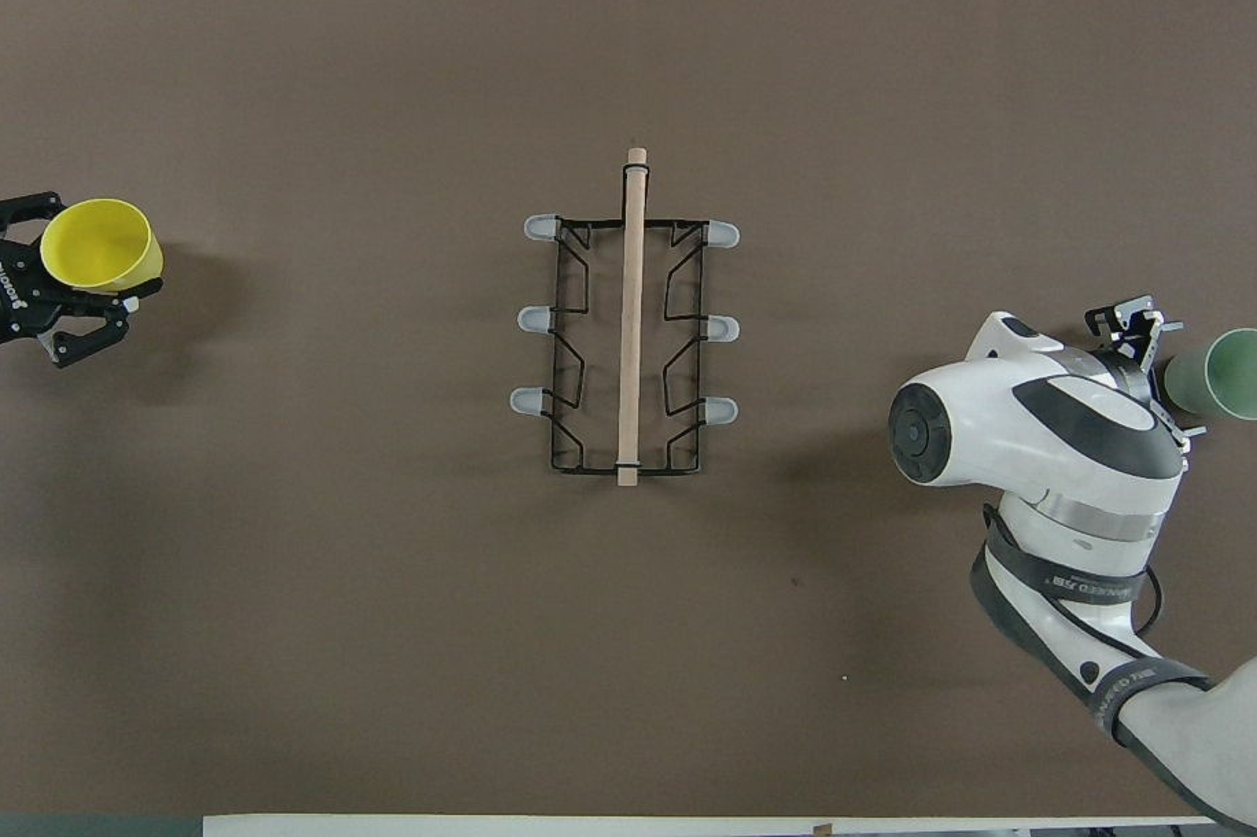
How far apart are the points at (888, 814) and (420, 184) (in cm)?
69.8
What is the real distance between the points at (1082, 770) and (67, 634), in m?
0.889
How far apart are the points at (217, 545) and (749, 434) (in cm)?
48.4
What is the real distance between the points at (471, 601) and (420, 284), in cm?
29.0
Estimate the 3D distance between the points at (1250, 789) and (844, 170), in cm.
58.5
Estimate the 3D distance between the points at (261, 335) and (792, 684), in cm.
56.7
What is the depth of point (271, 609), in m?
0.829
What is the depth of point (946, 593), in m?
0.836
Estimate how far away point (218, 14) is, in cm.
88.8
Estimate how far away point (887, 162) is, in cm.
87.9
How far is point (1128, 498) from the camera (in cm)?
57.5
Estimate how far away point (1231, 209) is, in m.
0.876
